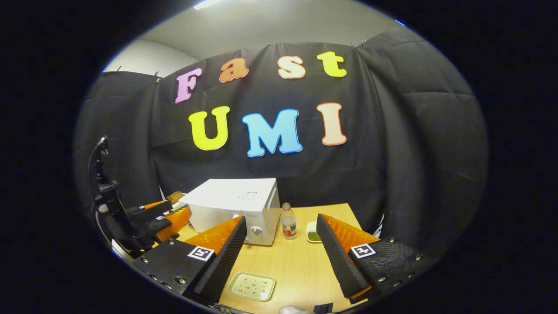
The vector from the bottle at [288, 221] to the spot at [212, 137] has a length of 742mm.
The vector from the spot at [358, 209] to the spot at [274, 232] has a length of 655mm.
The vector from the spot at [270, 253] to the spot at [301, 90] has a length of 987mm.
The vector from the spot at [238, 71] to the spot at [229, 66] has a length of 100mm.
